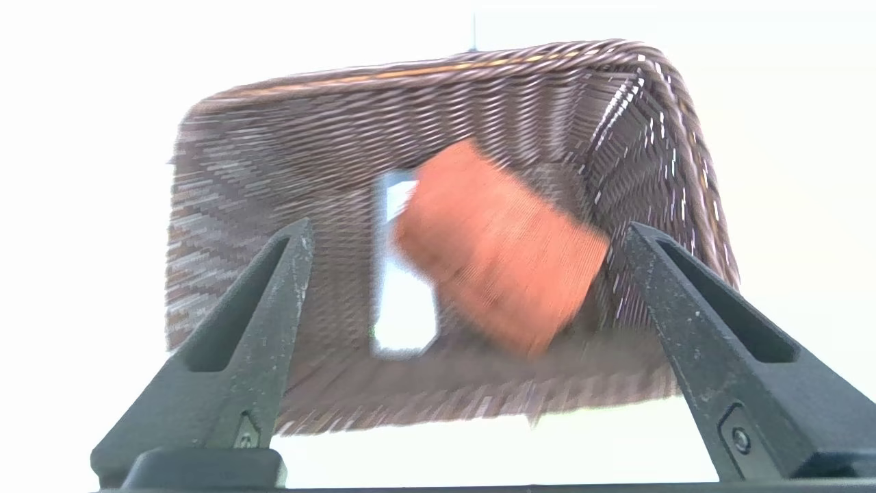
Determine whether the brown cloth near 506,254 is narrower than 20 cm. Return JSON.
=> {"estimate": true}
